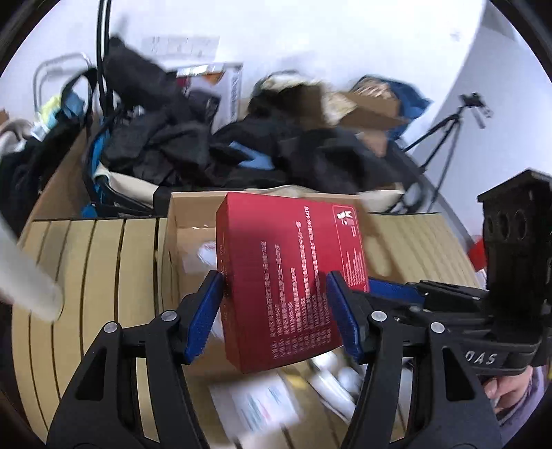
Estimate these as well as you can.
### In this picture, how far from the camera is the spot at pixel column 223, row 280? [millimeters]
108 millimeters.

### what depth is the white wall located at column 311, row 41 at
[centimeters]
53.6 centimeters.

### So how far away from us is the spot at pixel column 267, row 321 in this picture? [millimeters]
98 millimeters.

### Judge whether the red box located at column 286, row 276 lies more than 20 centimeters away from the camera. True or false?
False.

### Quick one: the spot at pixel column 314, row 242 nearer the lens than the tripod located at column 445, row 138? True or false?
True.

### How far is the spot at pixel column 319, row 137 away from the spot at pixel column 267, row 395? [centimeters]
43.0 centimeters.

